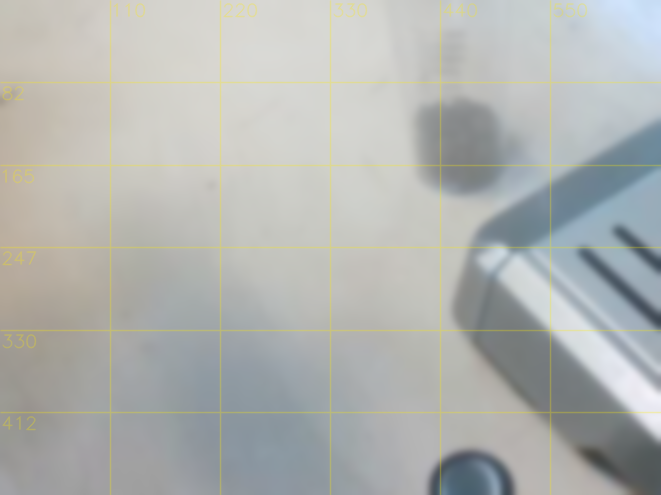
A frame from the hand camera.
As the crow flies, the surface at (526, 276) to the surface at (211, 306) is 14.5 cm.
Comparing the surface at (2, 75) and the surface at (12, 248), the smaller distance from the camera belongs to the surface at (12, 248).
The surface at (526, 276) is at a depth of 39.7 cm.
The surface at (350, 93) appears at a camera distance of 55.0 cm.
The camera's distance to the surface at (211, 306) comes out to 48.0 cm.
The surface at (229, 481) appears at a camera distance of 42.6 cm.
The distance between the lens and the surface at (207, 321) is 47.5 cm.
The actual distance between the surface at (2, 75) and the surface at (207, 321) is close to 21.1 cm.
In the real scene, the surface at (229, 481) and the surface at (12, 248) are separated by 16.6 cm, point to point.
